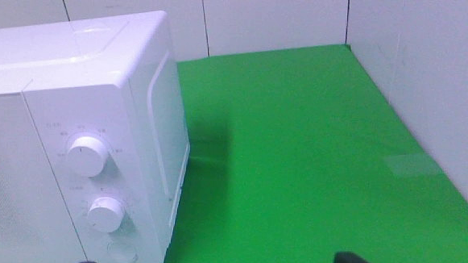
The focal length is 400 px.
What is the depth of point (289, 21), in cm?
85.2
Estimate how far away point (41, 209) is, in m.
0.362
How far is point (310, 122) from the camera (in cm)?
62.6
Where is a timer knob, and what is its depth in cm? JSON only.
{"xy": [87, 153], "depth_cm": 31.7}
